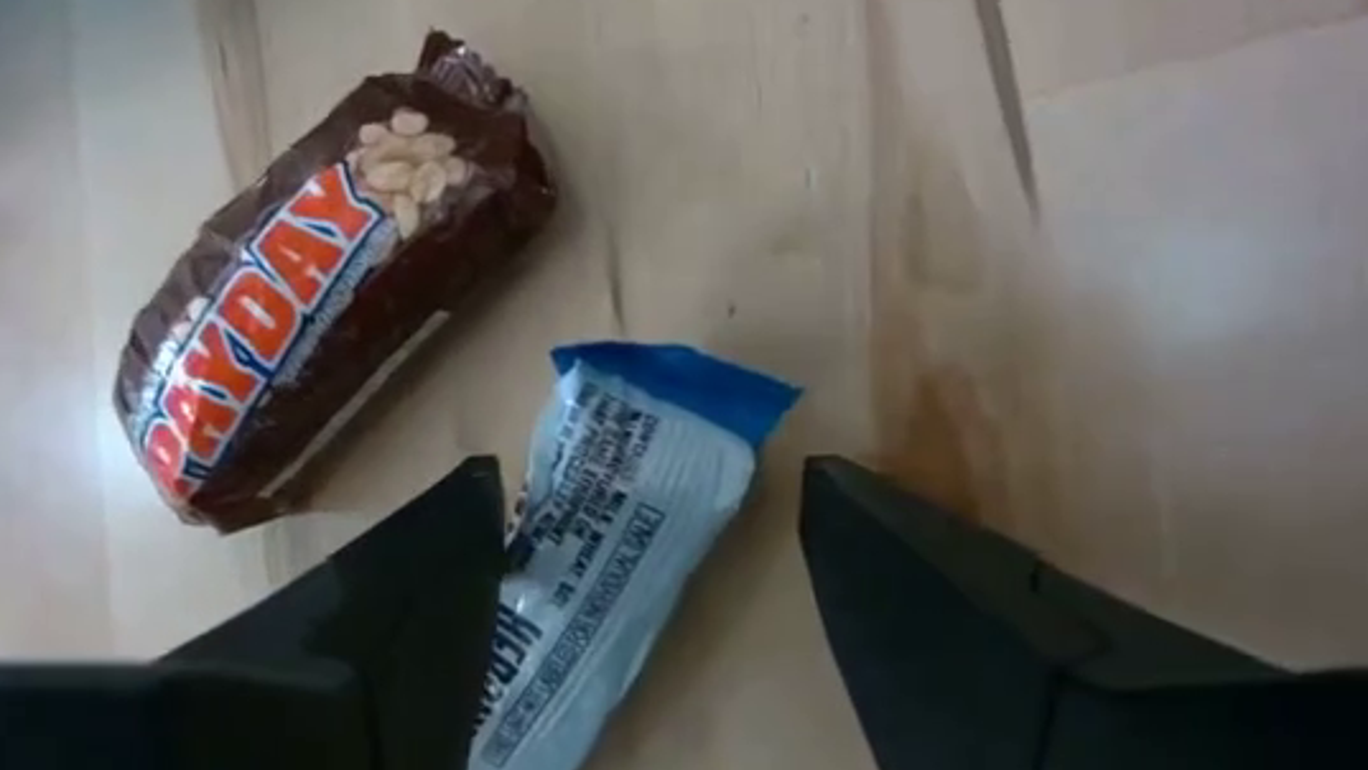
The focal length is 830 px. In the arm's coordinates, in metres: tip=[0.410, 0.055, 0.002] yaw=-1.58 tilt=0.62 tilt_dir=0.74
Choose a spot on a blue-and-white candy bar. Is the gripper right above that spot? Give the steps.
Blue-and-white candy bar: at (615, 549)
Spot straight below the gripper: (659, 491)
Error right in the image ~ -0.001 m
Error up in the image ~ -0.006 m
Image right, in the arm's axes = (cos(yaw), sin(yaw)) = (cos(-1.58), sin(-1.58)) = (-0.009, -1.000)
Image up, in the arm's axes = (-sin(yaw), cos(yaw)) = (1.000, -0.009)
Move = error right * image right + error up * image up = -0.001 * (-0.009, -1.000) + (-0.006) * (1.000, -0.009) = (-0.006, 0.001) m
Target = tip + move = (0.410, 0.055) + (-0.006, 0.001) = (0.404, 0.056) m
Distance to move = sqrt((-0.006)**2 + 0.001**2) = 0.006 m
Lined up (within 0.02 m)? 0.006 < 0.02, so yes
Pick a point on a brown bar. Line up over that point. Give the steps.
Brown bar: at (324, 302)
Spot straight below the gripper: (659, 491)
Error right in the image ~ -0.041 m
Error up in the image ~ 0.026 m
Image right, in the arm's axes = (cos(yaw), sin(yaw)) = (cos(-1.58), sin(-1.58)) = (-0.009, -1.000)
Image up, in the arm's axes = (-sin(yaw), cos(yaw)) = (1.000, -0.009)
Move = error right * image right + error up * image up = -0.041 * (-0.009, -1.000) + 0.026 * (1.000, -0.009) = (0.026, 0.041) m
Target = tip + move = (0.410, 0.055) + (0.026, 0.041) = (0.436, 0.096) m
Distance to move = sqrt(0.026**2 + 0.041**2) = 0.049 m
Lined up before the move (within 0.02 m)? 0.049 >= 0.02, so no
